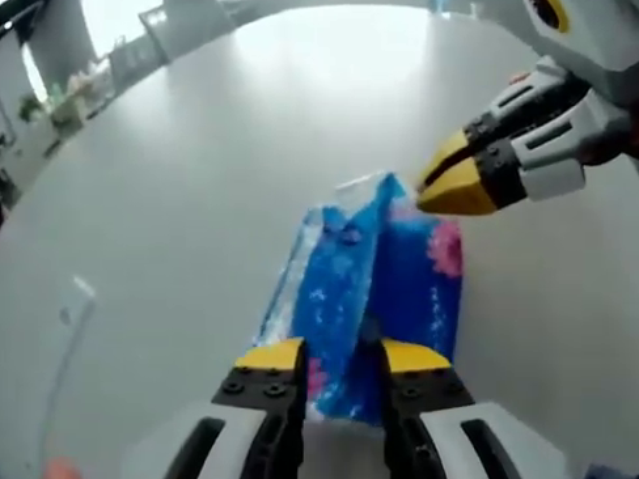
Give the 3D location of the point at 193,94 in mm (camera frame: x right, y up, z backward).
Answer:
(-236, 258, -419)

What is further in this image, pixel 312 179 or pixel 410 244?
pixel 312 179

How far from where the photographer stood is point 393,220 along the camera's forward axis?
6.26 inches

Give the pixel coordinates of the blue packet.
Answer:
(368, 299)

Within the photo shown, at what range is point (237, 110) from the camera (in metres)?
0.335

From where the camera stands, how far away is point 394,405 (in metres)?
0.067

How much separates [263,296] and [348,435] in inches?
3.78

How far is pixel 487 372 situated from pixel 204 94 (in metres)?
0.518

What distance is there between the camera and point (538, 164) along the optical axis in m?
0.093

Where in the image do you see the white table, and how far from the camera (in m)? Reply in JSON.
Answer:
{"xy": [211, 166], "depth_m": 0.261}

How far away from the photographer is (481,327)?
135 mm

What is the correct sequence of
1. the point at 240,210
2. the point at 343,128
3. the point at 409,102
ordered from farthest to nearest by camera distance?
the point at 409,102 → the point at 343,128 → the point at 240,210

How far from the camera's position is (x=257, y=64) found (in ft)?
1.534

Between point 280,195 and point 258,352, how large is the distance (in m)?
0.145

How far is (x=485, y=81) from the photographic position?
332 mm

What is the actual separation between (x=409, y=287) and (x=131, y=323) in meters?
0.193

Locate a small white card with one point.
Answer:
[83, 288]

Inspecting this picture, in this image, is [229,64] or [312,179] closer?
[312,179]

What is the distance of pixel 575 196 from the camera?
0.177 m

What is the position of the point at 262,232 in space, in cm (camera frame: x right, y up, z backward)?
(-4.1, 0.5, -20.0)
